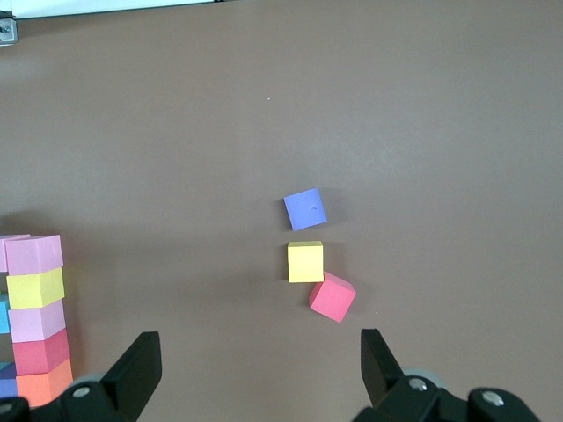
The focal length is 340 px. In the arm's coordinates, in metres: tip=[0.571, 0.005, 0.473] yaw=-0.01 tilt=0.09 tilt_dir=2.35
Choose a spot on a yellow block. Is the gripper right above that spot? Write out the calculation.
Yellow block: at (303, 254)
Where the gripper would land: (292, 231)
Offset right in the image ≈ 0.020 m
Offset up in the image ≈ -0.033 m
Image right, in the arm's axes = (cos(yaw), sin(yaw)) = (cos(-0.01), sin(-0.01)) = (1.000, -0.010)
Image up, in the arm's axes = (-sin(yaw), cos(yaw)) = (0.010, 1.000)
Move = offset right * image right + offset up * image up = 0.020 * (1.000, -0.010) + (-0.033) * (0.010, 1.000) = (0.020, -0.033) m
Goal = tip + move = (0.571, 0.005) + (0.020, -0.033) = (0.591, -0.028) m
Distance to move = sqrt(0.020^2 + (-0.033)^2) = 0.039 m
Lined up (within 0.02 m)? 0.039 >= 0.02, so no
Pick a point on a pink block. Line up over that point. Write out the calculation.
Pink block: at (331, 298)
Where the gripper would land: (292, 231)
Offset right in the image ≈ 0.067 m
Offset up in the image ≈ -0.111 m
Image right, in the arm's axes = (cos(yaw), sin(yaw)) = (cos(-0.01), sin(-0.01)) = (1.000, -0.010)
Image up, in the arm's axes = (-sin(yaw), cos(yaw)) = (0.010, 1.000)
Move = offset right * image right + offset up * image up = 0.067 * (1.000, -0.010) + (-0.111) * (0.010, 1.000) = (0.066, -0.112) m
Goal = tip + move = (0.571, 0.005) + (0.066, -0.112) = (0.637, -0.107) m
Distance to move = sqrt(0.066^2 + (-0.112)^2) = 0.130 m
Lined up already (within 0.02 m)? 0.130 >= 0.02, so no
